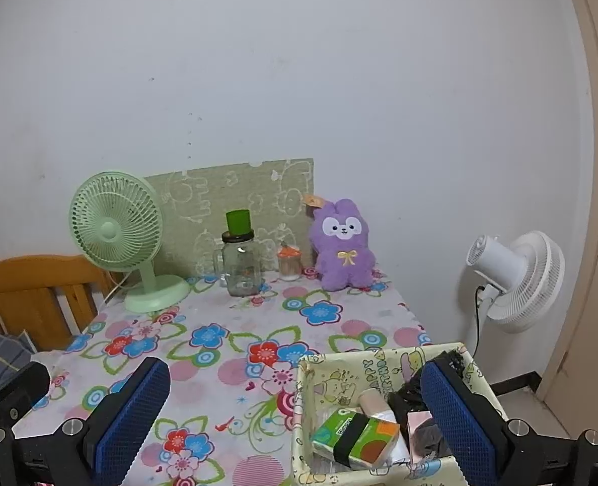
- Please determine how far apart pixel (325,25) and pixel (287,402) are. Use centimeters. No need to be exact.
- about 82 cm
- distance pixel (407,206) and pixel (272,238)
Use centimeters. No need to be exact.
- about 37 cm
- What's the depth of pixel (230,218) in this frame (centimeters)? No need to be exact.
- about 65 cm
- Give me the range from the camera to pixel (154,321). Use centimeters. No need to be exact.
- about 60 cm
- How far away from the viewer does pixel (55,102) sit (centimeters)? No need to be exact.
- about 63 cm
- Which of pixel (287,402) and pixel (272,238) is at the greater distance from the camera?
- pixel (272,238)
- Checking: how far is pixel (325,25) from my camera right now (centimeters)? No need to be exact.
- about 64 cm
